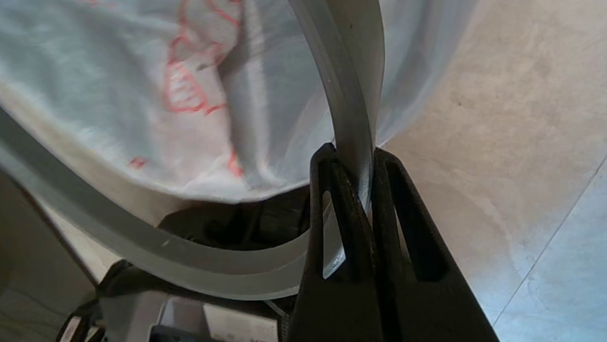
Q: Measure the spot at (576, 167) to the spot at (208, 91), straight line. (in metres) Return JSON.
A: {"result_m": 0.477}
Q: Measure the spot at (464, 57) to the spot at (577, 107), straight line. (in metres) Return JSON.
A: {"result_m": 0.145}
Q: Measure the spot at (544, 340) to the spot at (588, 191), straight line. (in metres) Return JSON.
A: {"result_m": 0.432}
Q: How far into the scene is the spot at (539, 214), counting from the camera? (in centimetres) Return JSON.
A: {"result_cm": 54.9}
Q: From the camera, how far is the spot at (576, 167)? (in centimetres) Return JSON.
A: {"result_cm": 48.1}
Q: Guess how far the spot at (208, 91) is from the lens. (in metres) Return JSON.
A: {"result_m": 0.239}
